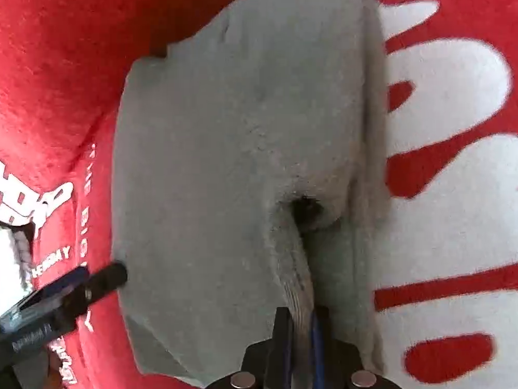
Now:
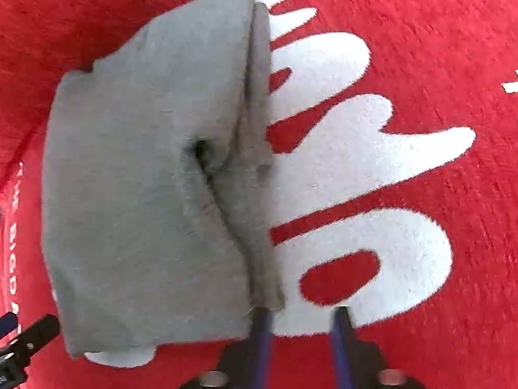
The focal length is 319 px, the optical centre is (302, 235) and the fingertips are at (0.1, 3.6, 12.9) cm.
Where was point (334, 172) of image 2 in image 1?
[464, 236]
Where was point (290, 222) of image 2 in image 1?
[404, 286]
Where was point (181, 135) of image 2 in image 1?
[280, 172]
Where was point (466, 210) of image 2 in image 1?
out of view
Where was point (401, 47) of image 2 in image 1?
out of view
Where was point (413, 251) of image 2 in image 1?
out of view
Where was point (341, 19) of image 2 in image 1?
[471, 23]
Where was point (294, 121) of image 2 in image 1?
[418, 157]
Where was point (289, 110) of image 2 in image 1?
[412, 141]
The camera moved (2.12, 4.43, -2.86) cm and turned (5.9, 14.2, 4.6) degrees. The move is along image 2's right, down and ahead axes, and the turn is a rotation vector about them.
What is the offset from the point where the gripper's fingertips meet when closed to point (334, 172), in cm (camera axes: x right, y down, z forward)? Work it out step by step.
Same point in image 1: (464, 236)
Lens distortion: significant, but it mostly cancels in the depth
With the camera's turn undone = (464, 236) rotated by (-5.9, -14.2, -4.6) degrees = (375, 259)
Disparity in y = 259 − 172 = 87 px
Pixels from centre = 259 − 235 = 24 px
Depth = (focal length × move down − pixels from centre × move ahead) / disparity = (319 × 4.43 − 24 × (-2.86)) / 87 = (1413.17 − (-68.64)) / 87 = 1481.81 / 87 = 17.0 cm
Right of the camera = (x − centre x) × depth / focal length = (334 − 302) × 17.0 / 319 = 1.7 cm
Down from the camera = (y − centre y) × depth / focal length = (172 − 235) × 17.0 / 319 = -3.4 cm
Offset = (right, down, depth) − fingertips = (1.7, -3.4, 17.0) − (0.1, 3.6, 12.9) = (1.6, -7.0, 4.1) cm
Between the fingers? no
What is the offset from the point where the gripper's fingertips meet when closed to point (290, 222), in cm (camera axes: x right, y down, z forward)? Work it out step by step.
Same point in image 1: (404, 286)
Lens distortion: small
With the camera's turn undone = (404, 286) rotated by (-5.9, -14.2, -4.6) degrees = (328, 312)
Disparity in y = 312 − 222 = 90 px
Pixels from centre = 312 − 235 = 77 px
Depth = (focal length × move down − pixels from centre × move ahead) / disparity = (319 × 4.43 − 77 × (-2.86)) / 90 = (1413.17 − (-220.22)) / 90 = 1633.39 / 90 = 18.1 cm
Right of the camera = (x − centre x) × depth / focal length = (290 − 302) × 18.1 / 319 = -0.7 cm
Down from the camera = (y − centre y) × depth / focal length = (222 − 235) × 18.1 / 319 = -0.7 cm
Offset = (right, down, depth) − fingertips = (-0.7, -0.7, 18.1) − (0.1, 3.6, 12.9) = (-0.8, -4.3, 5.2) cm
Between the fingers? no
